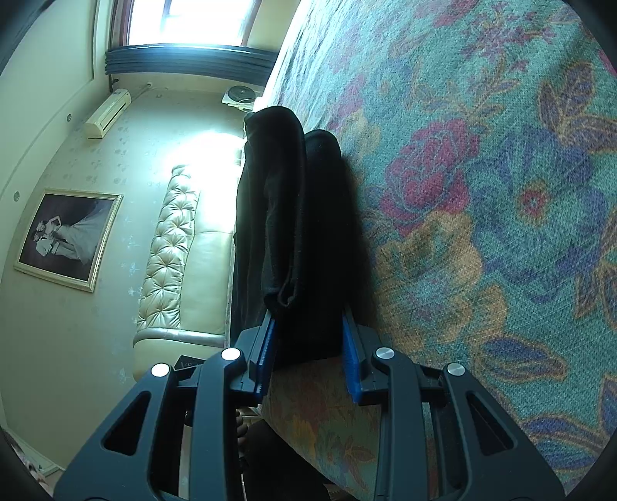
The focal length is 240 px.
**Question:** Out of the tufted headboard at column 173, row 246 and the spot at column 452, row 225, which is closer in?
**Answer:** spot at column 452, row 225

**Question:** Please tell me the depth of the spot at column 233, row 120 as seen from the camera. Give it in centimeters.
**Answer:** 222.5

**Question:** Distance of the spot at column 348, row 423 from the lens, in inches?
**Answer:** 5.0

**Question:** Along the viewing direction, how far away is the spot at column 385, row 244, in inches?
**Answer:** 4.9

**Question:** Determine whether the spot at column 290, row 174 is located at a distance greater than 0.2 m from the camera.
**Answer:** No.

